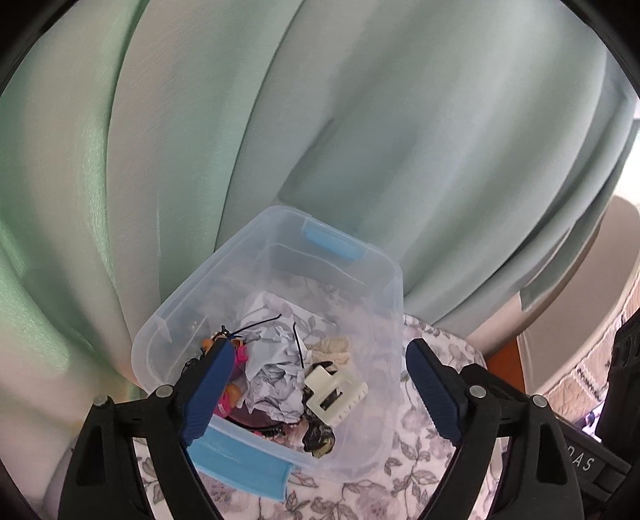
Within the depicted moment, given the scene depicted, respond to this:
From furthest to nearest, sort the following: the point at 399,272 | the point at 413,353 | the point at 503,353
the point at 503,353 > the point at 399,272 > the point at 413,353

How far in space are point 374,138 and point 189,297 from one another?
281 mm

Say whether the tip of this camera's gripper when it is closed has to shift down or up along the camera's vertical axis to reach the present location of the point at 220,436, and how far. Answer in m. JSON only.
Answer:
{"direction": "down", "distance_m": 0.079}

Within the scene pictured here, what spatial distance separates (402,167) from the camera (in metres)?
0.29

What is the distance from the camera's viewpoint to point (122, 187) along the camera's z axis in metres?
0.14

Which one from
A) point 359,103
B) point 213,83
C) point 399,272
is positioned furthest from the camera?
point 399,272

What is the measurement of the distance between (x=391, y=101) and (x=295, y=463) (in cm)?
36.7

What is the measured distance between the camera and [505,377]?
1.365 feet

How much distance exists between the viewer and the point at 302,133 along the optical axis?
291mm

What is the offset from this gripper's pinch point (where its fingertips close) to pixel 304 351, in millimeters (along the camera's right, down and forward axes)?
(-12, 45, 122)

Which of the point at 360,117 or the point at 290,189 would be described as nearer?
the point at 360,117

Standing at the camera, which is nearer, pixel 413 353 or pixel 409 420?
pixel 413 353

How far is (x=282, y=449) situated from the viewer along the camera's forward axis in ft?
0.42

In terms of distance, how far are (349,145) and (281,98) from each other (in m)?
0.11

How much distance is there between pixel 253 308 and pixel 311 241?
0.15 m

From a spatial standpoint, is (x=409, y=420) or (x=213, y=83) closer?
(x=213, y=83)

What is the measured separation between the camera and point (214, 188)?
0.30 metres

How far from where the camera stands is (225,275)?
262 mm

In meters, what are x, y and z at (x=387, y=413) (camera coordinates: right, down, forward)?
(0.058, 0.112, 0.172)

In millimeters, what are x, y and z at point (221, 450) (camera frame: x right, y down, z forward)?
(-67, 125, 135)

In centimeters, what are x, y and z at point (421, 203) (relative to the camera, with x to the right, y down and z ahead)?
(15.4, -10.5, 32.6)

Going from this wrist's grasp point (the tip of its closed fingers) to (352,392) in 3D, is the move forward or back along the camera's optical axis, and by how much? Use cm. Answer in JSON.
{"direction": "forward", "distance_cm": 6.6}

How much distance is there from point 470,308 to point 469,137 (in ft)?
1.10

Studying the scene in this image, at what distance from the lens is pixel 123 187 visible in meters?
0.14

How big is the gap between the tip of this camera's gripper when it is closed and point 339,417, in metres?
0.11

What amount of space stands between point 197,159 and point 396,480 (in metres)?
0.51

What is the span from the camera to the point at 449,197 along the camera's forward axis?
31.7 cm
